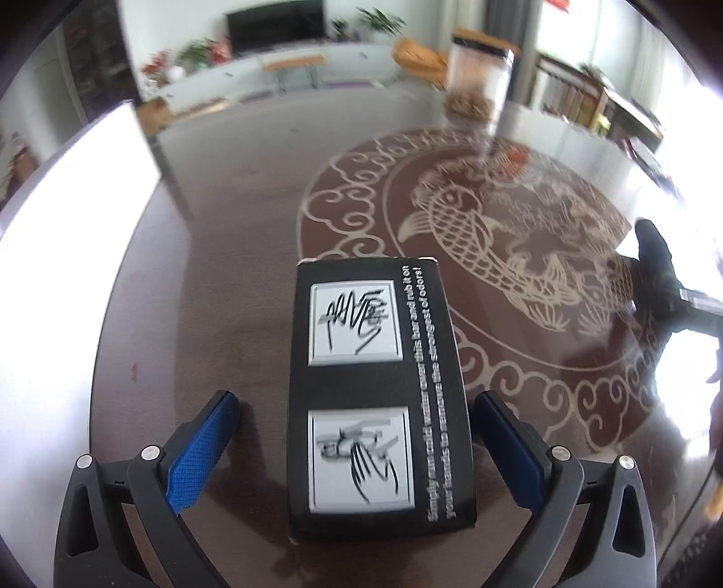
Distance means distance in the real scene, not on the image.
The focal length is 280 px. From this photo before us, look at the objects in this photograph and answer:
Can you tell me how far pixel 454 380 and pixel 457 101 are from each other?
383 mm

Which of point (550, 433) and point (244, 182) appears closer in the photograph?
point (550, 433)

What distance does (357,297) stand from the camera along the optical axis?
0.351 feet

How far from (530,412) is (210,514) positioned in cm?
15.6

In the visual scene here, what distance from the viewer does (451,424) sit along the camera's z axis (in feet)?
0.269

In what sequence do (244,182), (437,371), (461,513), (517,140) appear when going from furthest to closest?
1. (517,140)
2. (244,182)
3. (437,371)
4. (461,513)

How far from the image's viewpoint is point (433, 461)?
0.076 m

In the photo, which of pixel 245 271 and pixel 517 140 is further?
pixel 517 140

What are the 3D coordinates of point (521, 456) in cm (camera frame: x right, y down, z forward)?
(5.3, 4.5, 6.9)

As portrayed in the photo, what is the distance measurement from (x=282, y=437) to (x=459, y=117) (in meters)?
0.397

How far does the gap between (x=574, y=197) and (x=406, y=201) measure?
0.198m

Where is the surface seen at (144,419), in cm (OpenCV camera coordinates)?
(-10.9, 5.4, 10.7)

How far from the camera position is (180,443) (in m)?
0.070

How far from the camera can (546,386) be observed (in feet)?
0.378

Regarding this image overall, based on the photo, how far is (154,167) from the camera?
0.199m

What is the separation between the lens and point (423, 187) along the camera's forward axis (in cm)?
18.9

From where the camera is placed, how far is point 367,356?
95 millimetres
